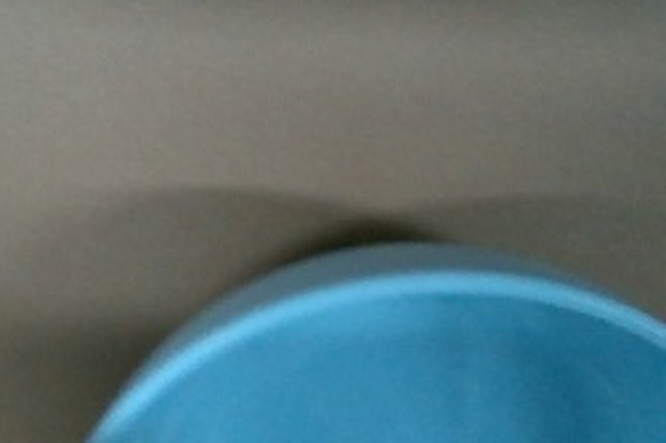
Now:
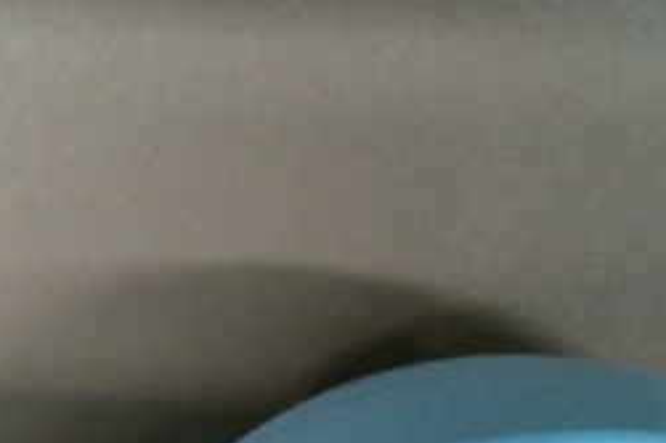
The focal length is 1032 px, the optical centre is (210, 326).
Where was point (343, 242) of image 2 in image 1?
[284, 169]
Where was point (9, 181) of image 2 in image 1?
[28, 125]
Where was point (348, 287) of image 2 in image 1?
[291, 205]
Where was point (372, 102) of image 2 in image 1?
[301, 58]
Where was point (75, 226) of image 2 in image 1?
[79, 160]
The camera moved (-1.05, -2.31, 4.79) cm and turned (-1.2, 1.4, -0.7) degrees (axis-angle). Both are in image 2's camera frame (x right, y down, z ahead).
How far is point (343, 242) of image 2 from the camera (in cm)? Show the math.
In image 1: (284, 169)
Lens distortion: small
With the camera's turn undone = (284, 169) rotated by (1.2, -1.4, 0.7) degrees = (261, 148)
Parallax in y = 148 - 242 = -94 px
Pixels from centre = 148 - 326 = -178 px
Depth = (focal length * move down - pixels from centre * move ahead) / parallax = (1032 * (-2.31) - (-178) * 4.79) / (-94) = (-2383.92 - (-852.62)) / (-94) = -1531.3 / (-94) = 16.3 cm
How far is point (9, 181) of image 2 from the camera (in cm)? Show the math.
In image 1: (28, 125)
Lens distortion: small
With the camera's turn undone = (28, 125) rotated by (1.2, -1.4, 0.7) degrees = (4, 99)
Parallax in y = 99 - 181 = -82 px
Pixels from centre = 99 - 326 = -227 px
Depth = (focal length * move down - pixels from centre * move ahead) / parallax = (1032 * (-2.31) - (-227) * 4.79) / (-82) = (-2383.92 - (-1087.33)) / (-82) = -1296.59 / (-82) = 15.8 cm
